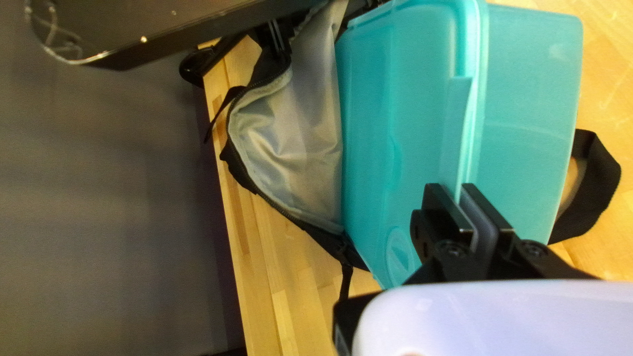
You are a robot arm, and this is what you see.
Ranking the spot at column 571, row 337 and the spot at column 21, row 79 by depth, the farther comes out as the spot at column 21, row 79.
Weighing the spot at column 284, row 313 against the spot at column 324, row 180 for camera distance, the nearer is the spot at column 324, row 180.
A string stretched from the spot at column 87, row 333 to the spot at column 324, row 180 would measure 45 centimetres.
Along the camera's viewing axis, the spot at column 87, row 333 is 50 centimetres out.
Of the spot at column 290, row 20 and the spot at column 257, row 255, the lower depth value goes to the spot at column 290, row 20.
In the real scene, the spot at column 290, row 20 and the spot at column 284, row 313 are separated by 38 centimetres, point to point.
